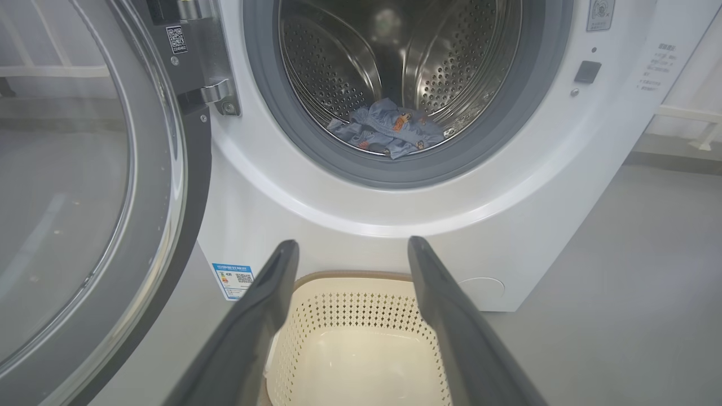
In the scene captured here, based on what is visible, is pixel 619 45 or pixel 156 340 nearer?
pixel 619 45

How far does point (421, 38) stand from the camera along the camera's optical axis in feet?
1.681

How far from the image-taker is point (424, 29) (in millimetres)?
505

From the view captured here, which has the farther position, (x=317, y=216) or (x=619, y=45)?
(x=317, y=216)

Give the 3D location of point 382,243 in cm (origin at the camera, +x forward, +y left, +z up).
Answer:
(40.0, -3.3, -6.8)

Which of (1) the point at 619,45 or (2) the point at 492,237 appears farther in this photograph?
(2) the point at 492,237

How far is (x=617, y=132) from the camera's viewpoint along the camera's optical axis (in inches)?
11.42

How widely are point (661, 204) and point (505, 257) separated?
833mm

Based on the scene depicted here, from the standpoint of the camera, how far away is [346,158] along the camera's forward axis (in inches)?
13.68

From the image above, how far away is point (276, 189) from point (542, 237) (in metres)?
0.374

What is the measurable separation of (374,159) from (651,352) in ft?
1.979

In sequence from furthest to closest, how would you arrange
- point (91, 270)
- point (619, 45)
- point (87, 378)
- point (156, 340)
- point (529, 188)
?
point (156, 340) → point (529, 188) → point (619, 45) → point (91, 270) → point (87, 378)

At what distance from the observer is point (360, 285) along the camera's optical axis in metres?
0.445

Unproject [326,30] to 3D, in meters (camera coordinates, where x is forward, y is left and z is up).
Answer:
(0.485, 0.058, 0.296)

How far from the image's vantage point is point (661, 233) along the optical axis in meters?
0.714

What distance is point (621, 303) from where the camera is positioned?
0.541 metres

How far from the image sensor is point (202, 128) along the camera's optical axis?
0.259m

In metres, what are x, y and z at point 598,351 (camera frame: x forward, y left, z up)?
(0.462, -0.418, -0.270)

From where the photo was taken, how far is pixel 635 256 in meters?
0.644

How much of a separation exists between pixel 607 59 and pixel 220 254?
1.774 feet

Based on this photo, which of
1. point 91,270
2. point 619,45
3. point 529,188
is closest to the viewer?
point 91,270

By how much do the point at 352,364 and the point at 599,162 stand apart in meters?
0.453

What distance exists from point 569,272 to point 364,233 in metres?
0.521
